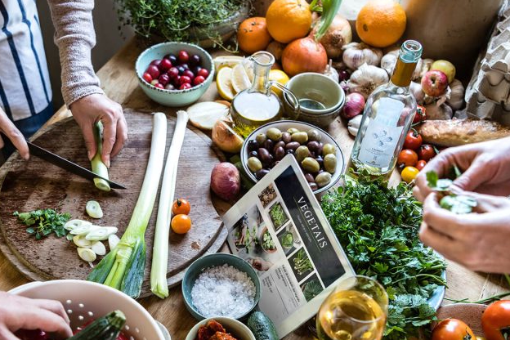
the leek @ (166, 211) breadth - 2.3 centimetres
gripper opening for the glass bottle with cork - 8.4 centimetres
